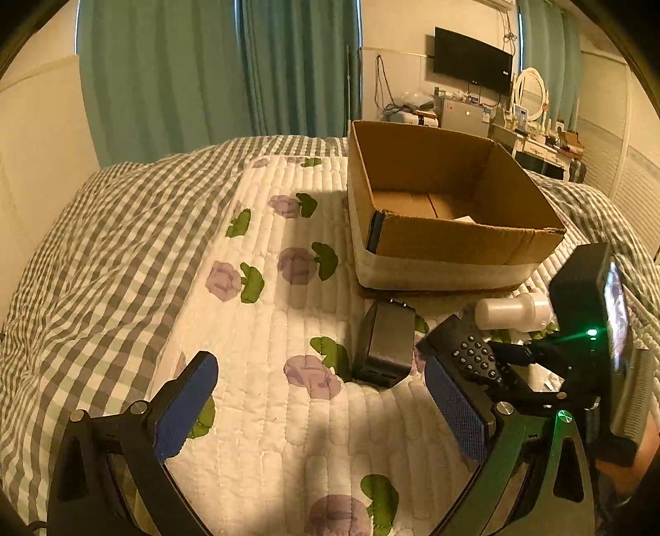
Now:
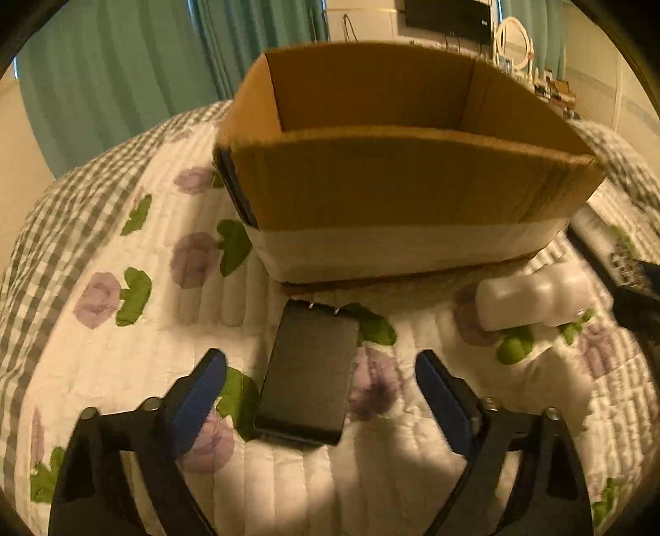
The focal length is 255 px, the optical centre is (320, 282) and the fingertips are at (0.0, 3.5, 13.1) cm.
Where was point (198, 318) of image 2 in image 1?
[305, 305]
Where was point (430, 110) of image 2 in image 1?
[459, 175]
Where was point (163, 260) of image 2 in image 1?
[270, 263]
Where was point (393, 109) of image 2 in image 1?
[435, 175]
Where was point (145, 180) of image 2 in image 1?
[240, 196]
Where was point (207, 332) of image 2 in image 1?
[312, 315]
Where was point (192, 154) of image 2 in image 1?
[276, 183]
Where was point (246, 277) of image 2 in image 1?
[337, 283]
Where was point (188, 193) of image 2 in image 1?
[282, 216]
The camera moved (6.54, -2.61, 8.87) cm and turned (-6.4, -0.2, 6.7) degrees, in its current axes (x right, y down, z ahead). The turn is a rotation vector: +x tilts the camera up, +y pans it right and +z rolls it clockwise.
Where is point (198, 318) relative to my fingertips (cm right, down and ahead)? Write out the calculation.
In image 1: (305, 305)
Lens distortion: too large to triangulate
Estimated depth ≈ 14.6 cm
Right of the camera ≈ -7.7 cm
Down from the camera ≈ 2.3 cm
From the fingertips = (right, down, depth) − fingertips = (-7.7, 2.3, 14.6) − (0.0, 3.5, 13.1) = (-7.7, -1.2, 1.5) cm
Is that point where the fingertips would close? no
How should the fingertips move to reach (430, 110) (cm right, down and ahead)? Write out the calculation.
In image 1: (459, 175)
Lens distortion: too large to triangulate
Estimated depth ≈ 21.1 cm
Right of the camera ≈ 12.1 cm
Down from the camera ≈ -18.8 cm
From the fingertips = (right, down, depth) − fingertips = (12.1, -18.8, 21.1) − (0.0, 3.5, 13.1) = (12.1, -22.3, 8.0) cm
Is that point where the fingertips would close? no
